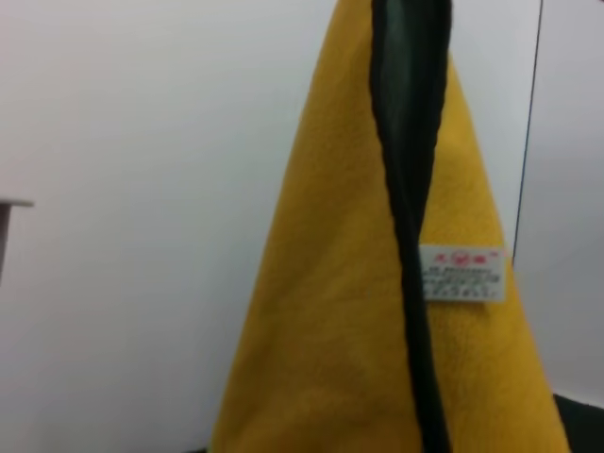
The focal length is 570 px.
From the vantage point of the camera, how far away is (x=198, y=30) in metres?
0.456

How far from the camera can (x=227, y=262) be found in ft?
1.632

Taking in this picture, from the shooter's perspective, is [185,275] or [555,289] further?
[555,289]

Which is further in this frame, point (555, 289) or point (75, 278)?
point (555, 289)

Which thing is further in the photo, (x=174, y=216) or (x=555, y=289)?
(x=555, y=289)

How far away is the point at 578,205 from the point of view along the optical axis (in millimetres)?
802

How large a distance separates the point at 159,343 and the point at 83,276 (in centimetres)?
8.6

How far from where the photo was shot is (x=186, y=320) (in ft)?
1.556

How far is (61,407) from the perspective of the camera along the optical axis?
1.343 ft

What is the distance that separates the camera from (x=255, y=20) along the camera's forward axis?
49.4 centimetres

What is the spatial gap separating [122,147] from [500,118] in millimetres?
548

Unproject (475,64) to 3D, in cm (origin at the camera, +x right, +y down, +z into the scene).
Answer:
(22.6, -20.8, 73.2)

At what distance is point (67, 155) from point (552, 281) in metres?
0.676

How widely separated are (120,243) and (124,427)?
0.471ft

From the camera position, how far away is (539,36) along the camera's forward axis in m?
0.846

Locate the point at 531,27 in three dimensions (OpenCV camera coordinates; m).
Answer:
(0.334, -0.285, 0.822)

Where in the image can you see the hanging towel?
(329, 331)

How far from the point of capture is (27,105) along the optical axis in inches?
14.89
